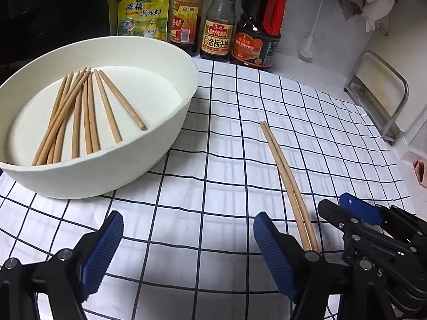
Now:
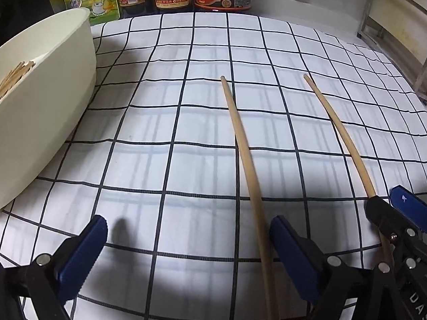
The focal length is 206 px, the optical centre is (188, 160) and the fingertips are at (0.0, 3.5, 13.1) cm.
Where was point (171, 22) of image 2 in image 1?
[220, 70]
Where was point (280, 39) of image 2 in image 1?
[293, 96]
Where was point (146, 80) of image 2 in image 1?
[214, 115]
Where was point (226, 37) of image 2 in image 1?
[258, 90]
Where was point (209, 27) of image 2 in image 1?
[247, 80]
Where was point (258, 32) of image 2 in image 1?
[279, 89]
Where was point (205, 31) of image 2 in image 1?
[244, 82]
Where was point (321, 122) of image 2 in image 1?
[318, 155]
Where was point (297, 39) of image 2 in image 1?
[303, 97]
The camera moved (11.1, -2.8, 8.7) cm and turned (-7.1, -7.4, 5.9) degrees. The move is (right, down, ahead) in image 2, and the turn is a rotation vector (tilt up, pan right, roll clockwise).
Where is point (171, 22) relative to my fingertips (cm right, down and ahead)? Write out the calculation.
Same point in image 1: (220, 70)
Lens distortion: too large to triangulate
Depth ≈ 24.5 cm
Right of the camera ≈ -2.5 cm
Down from the camera ≈ -19.6 cm
Offset = (right, down, depth) - fingertips = (-2.5, -19.6, 24.5) - (0.0, 3.5, 13.1) = (-2.5, -23.1, 11.4) cm
Between the fingers? no
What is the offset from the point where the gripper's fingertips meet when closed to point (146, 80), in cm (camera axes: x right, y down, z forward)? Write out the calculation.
Same point in image 1: (214, 115)
Lens distortion: small
With the camera's turn undone = (214, 115) rotated by (7.1, 7.4, -5.9) degrees = (237, 82)
Parallax in x = 237 - 146 = 91 px
Pixels from centre = 237 - 188 = 49 px
Depth = (focal length · move right - pixels from centre · move ahead) / parallax = (206 · 11.1 - 49 · 8.7) / 91 = (2286.6 - 426.3) / 91 = 1860.3 / 91 = 20.4 cm
Right of the camera ≈ -4.5 cm
Down from the camera ≈ -8.5 cm
Offset = (right, down, depth) - fingertips = (-4.5, -8.5, 20.4) - (0.0, 3.5, 13.1) = (-4.5, -12.0, 7.3) cm
Between the fingers? no
